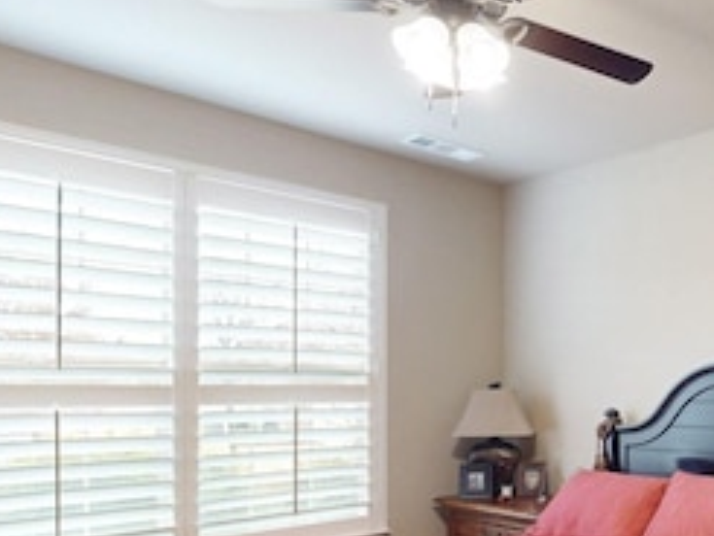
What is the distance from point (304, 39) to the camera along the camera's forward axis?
3.11 meters

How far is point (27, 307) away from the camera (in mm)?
3385

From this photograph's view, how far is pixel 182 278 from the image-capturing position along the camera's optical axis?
3.73 m

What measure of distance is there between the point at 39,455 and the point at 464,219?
2471 mm

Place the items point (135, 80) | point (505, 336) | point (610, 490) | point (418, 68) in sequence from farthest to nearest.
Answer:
point (505, 336)
point (135, 80)
point (610, 490)
point (418, 68)

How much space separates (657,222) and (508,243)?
1121mm

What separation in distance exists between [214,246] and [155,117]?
572mm

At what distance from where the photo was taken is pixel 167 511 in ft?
11.7

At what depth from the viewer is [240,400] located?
3.81 metres

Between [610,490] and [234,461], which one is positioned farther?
[234,461]

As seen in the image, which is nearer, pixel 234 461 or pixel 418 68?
pixel 418 68

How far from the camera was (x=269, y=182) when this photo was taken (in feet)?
13.2

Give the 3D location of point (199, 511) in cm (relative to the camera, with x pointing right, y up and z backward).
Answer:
(-67, -110, -363)

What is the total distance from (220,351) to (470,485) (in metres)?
1.48

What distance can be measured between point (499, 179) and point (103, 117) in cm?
210

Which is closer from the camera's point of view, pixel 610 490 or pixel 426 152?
pixel 610 490

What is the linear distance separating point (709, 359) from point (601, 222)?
1.03 metres

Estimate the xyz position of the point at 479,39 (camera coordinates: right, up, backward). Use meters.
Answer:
(0.34, 0.59, -2.13)

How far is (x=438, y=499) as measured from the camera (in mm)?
4238

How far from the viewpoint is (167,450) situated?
3.60 metres

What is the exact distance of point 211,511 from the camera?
366 cm

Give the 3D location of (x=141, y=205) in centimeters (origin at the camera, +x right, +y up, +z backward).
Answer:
(-85, 23, -371)

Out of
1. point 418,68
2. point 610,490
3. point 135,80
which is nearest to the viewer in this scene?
point 418,68
